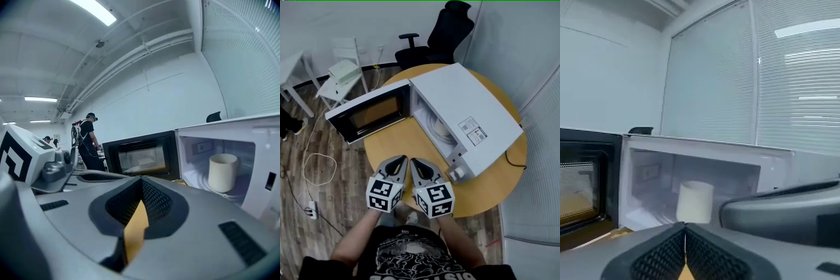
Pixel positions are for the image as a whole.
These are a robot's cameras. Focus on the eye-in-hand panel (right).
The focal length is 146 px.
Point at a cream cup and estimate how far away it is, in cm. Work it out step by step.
Location: (696, 200)
Edge pixels: (678, 200), (712, 203)
Size in the image = √((712 − 678)² + (203 − 200)²) = 34 px
Actual size ≈ 8.0 cm
Depth = focal length × actual size ÷ size in the image = 146 × 8.0 ÷ 34 = 34.4 cm
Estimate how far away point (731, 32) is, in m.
1.106
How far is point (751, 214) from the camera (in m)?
0.082
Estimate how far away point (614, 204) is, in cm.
32.7
